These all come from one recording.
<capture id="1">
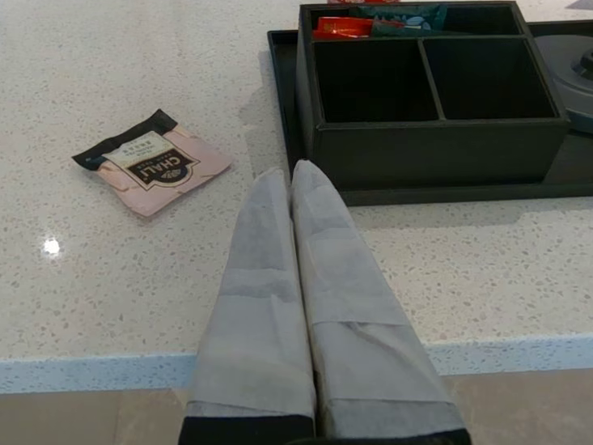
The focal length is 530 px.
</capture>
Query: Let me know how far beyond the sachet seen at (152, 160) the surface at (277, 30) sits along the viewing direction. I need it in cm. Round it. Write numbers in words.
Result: fifteen centimetres
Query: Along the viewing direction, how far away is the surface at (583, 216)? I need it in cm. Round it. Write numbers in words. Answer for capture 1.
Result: thirty-seven centimetres
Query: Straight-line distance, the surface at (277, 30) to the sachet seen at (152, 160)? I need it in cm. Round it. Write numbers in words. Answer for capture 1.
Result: twenty-three centimetres
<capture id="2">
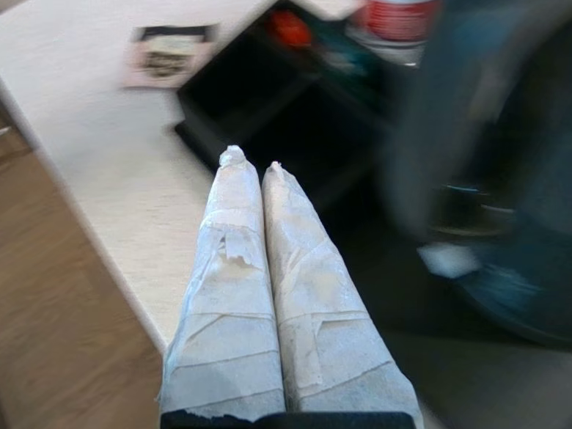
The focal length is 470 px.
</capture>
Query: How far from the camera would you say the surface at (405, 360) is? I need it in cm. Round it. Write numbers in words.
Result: thirty centimetres
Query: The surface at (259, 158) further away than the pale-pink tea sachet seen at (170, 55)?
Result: no
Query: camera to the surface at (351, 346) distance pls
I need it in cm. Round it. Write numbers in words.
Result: nine centimetres
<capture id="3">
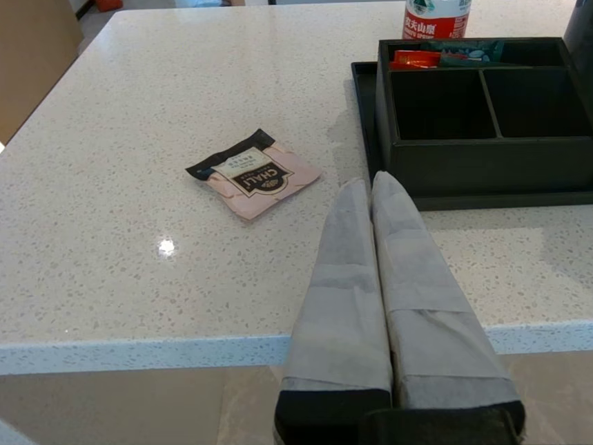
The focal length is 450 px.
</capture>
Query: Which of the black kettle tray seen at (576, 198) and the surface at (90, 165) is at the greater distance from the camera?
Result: the surface at (90, 165)
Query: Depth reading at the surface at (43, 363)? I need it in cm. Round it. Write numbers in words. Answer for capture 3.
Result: thirty-two centimetres
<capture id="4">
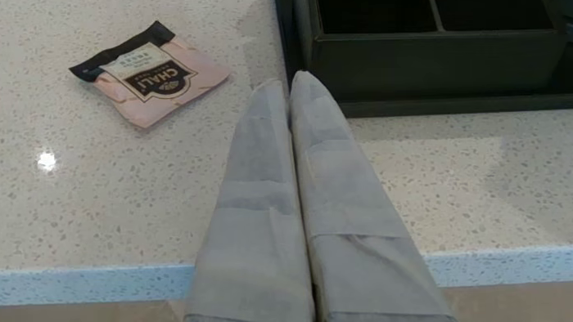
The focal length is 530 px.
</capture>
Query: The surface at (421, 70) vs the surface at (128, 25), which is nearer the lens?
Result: the surface at (421, 70)
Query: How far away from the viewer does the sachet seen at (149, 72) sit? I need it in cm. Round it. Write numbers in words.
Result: thirty-eight centimetres
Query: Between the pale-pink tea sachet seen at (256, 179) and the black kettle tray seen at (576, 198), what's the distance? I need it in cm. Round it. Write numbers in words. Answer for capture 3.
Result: twenty-six centimetres
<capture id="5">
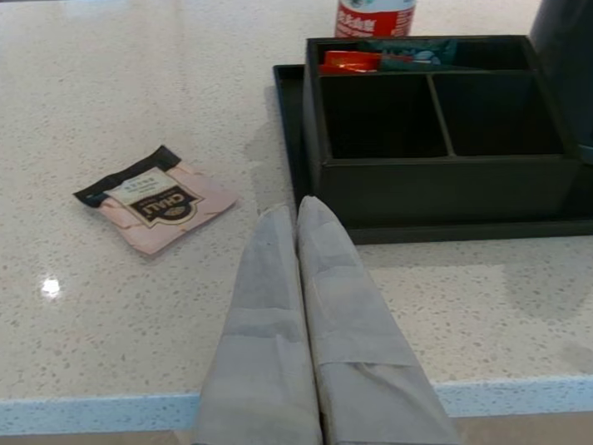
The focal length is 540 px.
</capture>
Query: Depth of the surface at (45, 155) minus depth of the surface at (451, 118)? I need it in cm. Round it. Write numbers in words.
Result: six centimetres
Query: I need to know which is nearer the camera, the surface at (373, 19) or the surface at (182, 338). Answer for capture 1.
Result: the surface at (182, 338)
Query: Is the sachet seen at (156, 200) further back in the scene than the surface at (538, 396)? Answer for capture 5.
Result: yes
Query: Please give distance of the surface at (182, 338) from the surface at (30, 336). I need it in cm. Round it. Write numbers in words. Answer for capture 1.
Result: nine centimetres
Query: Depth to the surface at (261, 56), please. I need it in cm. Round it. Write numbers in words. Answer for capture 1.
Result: forty-nine centimetres
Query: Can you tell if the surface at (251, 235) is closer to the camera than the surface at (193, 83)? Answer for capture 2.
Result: yes
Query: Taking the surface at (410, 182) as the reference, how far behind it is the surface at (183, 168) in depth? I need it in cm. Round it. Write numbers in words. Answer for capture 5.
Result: nine centimetres
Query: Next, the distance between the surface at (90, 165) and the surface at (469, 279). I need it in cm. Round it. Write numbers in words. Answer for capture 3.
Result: thirty-five centimetres
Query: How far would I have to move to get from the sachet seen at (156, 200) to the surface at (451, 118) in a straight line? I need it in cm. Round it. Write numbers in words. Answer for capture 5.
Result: twenty-one centimetres
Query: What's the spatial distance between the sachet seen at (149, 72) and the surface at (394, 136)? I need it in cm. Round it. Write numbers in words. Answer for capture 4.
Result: eighteen centimetres
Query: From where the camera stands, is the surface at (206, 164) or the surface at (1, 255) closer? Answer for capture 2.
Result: the surface at (206, 164)
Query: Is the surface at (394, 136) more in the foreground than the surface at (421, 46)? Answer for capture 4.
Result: no
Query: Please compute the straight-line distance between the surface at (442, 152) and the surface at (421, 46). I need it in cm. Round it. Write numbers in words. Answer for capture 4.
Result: eight centimetres
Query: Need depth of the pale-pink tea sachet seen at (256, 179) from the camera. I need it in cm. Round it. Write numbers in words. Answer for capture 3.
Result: thirty-nine centimetres
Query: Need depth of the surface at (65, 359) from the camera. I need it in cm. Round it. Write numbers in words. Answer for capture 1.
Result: twenty-eight centimetres
